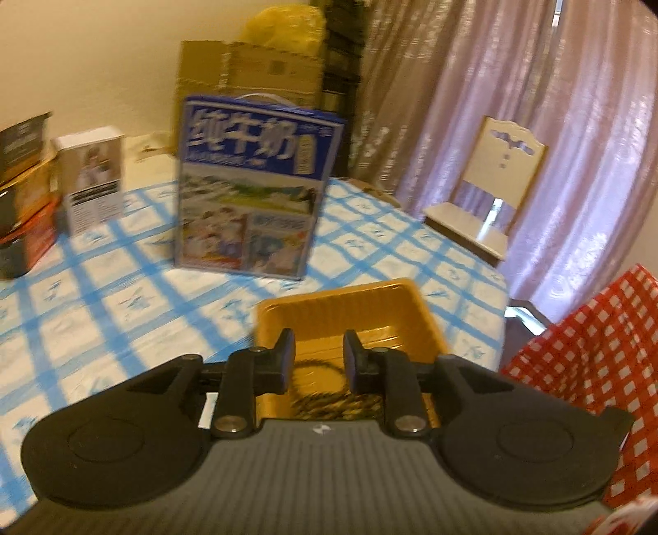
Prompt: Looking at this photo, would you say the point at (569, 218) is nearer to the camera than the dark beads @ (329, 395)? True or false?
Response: False

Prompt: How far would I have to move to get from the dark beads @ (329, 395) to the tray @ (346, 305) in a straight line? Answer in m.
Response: 0.120 m

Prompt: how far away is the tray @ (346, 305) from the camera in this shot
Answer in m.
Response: 0.399 m

